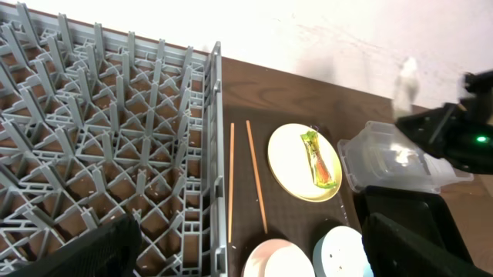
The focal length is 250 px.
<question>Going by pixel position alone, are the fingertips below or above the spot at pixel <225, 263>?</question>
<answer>above</answer>
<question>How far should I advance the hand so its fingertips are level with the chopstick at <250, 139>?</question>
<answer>0.408 m</answer>
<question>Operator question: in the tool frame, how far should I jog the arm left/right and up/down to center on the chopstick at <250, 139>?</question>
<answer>right: 0.005 m; down: 0.164 m</answer>
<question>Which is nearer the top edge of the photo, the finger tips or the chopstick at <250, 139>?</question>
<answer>the chopstick at <250, 139></answer>
